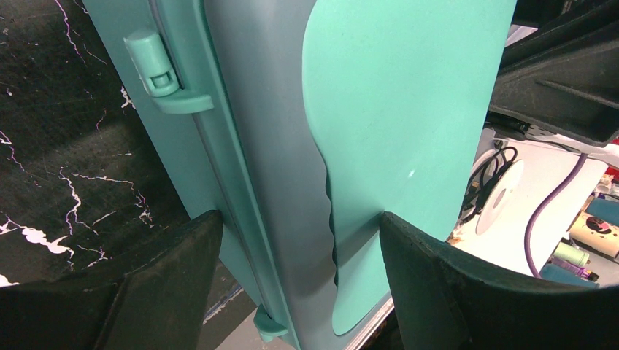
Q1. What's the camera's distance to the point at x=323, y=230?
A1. The camera is separated from the point at x=323, y=230 by 11.9 centimeters.

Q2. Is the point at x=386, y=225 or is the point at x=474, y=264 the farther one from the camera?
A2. Of the point at x=386, y=225 and the point at x=474, y=264, the more remote from the camera is the point at x=386, y=225.

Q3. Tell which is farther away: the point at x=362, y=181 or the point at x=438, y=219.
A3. Between the point at x=362, y=181 and the point at x=438, y=219, the object deeper in the scene is the point at x=438, y=219.

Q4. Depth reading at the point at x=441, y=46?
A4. The distance from the camera to the point at x=441, y=46 comes out to 12.0 centimeters.

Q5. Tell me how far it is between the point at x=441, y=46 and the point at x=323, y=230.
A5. In the real scene, the point at x=441, y=46 and the point at x=323, y=230 are separated by 8.4 centimeters, point to point.

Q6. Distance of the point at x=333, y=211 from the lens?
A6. Measured from the camera, the point at x=333, y=211 is 11.8 centimeters away.

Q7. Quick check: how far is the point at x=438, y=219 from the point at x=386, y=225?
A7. distance from the point at x=438, y=219 to the point at x=386, y=225 is roughly 8.3 centimeters

